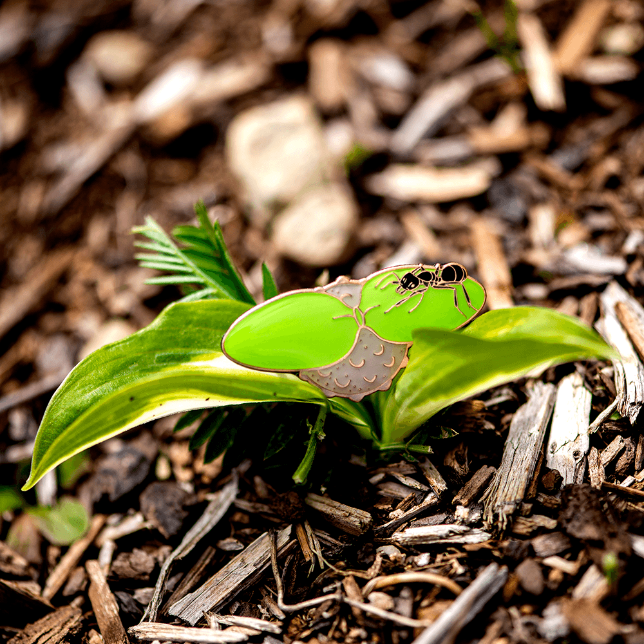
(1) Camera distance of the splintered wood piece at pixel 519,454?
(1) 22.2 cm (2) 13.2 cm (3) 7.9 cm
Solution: 2
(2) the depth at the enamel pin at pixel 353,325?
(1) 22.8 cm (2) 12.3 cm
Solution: 2
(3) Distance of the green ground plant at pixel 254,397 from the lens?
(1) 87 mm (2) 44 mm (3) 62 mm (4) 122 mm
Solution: 4
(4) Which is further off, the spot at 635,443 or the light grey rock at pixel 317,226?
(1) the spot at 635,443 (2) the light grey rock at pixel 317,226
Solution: 2
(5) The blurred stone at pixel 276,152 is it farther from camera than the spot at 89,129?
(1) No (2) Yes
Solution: 1
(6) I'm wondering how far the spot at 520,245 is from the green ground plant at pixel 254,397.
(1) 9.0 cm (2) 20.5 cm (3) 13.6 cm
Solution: 1
